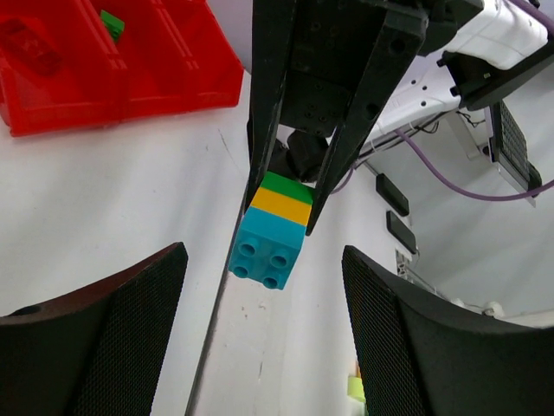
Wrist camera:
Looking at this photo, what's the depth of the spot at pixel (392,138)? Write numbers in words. Eight hundred thirty-eight millimetres
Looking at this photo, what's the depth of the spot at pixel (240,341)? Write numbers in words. Four hundred sixty-three millimetres
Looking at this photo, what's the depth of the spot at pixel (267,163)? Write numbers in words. Two hundred millimetres
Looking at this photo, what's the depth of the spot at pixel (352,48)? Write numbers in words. One hundred seventy-four millimetres
